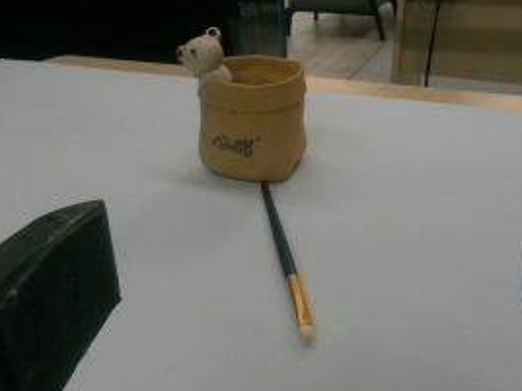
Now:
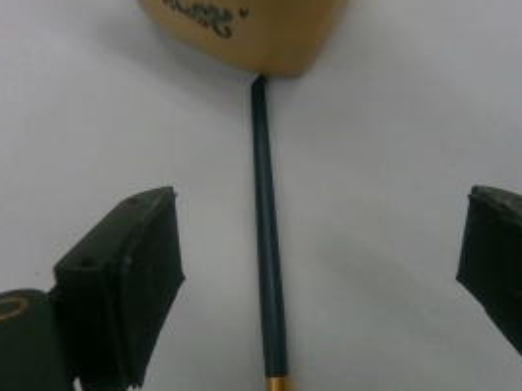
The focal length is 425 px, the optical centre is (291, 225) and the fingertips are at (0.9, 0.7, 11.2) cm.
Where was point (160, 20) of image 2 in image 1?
[215, 162]
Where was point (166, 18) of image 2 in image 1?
[219, 157]
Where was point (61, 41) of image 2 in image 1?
[159, 184]
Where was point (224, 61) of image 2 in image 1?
[245, 178]
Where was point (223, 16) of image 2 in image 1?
[248, 144]
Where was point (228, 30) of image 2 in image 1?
[251, 151]
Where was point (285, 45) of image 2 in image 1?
[278, 157]
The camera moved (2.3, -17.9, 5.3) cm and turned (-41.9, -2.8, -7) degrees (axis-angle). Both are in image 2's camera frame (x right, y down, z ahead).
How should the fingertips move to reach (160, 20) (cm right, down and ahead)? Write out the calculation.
In image 1: (215, 162)
Lens distortion: small
With the camera's turn undone = (215, 162) rotated by (41.9, 2.8, 7) degrees = (241, -299)
Disparity in y = -299 - 20 = -319 px
Pixels from centre = -299 - 225 = -524 px
Depth = (focal length · move down - pixels from centre · move ahead) / disparity = (425 · (-17.9) - (-524) · 5.3) / (-319) = (-7607.5 - (-2777.2)) / (-319) = -4830.3 / (-319) = 15.1 cm
Right of the camera = (x - centre x) · depth / focal length = (160 - 291) · 15.1 / 425 = -4.7 cm
Down from the camera = (y - centre y) · depth / focal length = (20 - 225) · 15.1 / 425 = -7.3 cm
Offset = (right, down, depth) - fingertips = (-4.7, -7.3, 15.1) - (0.9, 0.7, 11.2) = (-5.6, -8.0, 3.9) cm
Between the fingers? no
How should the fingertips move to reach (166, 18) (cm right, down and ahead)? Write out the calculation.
In image 1: (219, 157)
Lens distortion: small
With the camera's turn undone = (219, 157) rotated by (41.9, 2.8, 7) degrees = (247, -311)
Disparity in y = -311 - 18 = -329 px
Pixels from centre = -311 - 225 = -536 px
Depth = (focal length · move down - pixels from centre · move ahead) / disparity = (425 · (-17.9) - (-536) · 5.3) / (-329) = (-7607.5 - (-2840.8)) / (-329) = -4766.7 / (-329) = 14.5 cm
Right of the camera = (x - centre x) · depth / focal length = (166 - 291) · 14.5 / 425 = -4.3 cm
Down from the camera = (y - centre y) · depth / focal length = (18 - 225) · 14.5 / 425 = -7.1 cm
Offset = (right, down, depth) - fingertips = (-4.3, -7.1, 14.5) - (0.9, 0.7, 11.2) = (-5.2, -7.8, 3.3) cm
Between the fingers? no
